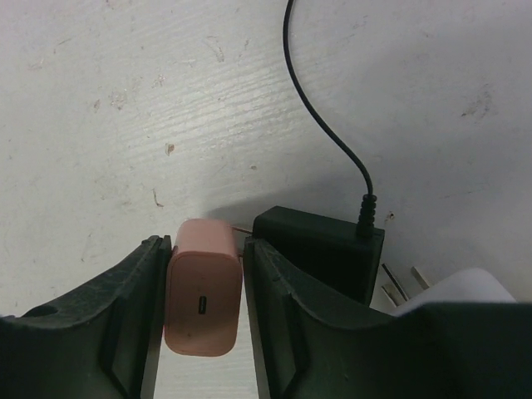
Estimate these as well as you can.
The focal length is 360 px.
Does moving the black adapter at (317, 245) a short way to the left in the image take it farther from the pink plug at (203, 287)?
No.

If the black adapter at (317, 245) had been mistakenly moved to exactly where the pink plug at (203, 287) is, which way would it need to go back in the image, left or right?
Right.

